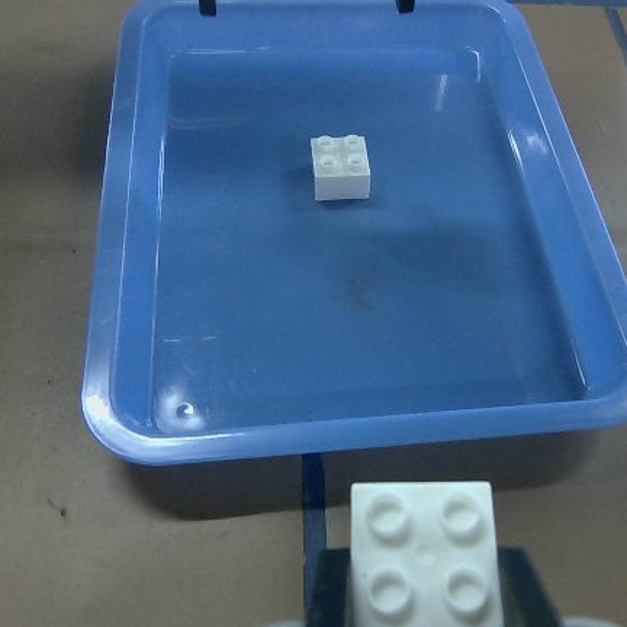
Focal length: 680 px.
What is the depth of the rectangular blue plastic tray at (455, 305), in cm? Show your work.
Real span ~ 26.3 cm
Edge pixels: (100, 232), (607, 232)
Span in pixels = 607 - 100 = 507 px
Depth = focal length * real span / span in pixels = 680 * 26.3 / 507 = 35.3 cm
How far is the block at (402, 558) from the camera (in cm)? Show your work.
Real span ~ 3.1 cm
Edge pixels: (351, 560), (496, 557)
Span in pixels = sqrt((496 - 351)**2 + (560 - 557)**2) = 145 px
Depth = focal length * real span / span in pixels = 680 * 3.1 / 145 = 14.5 cm
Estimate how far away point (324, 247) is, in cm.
38.2
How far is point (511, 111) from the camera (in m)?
0.43
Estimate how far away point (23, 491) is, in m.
0.30
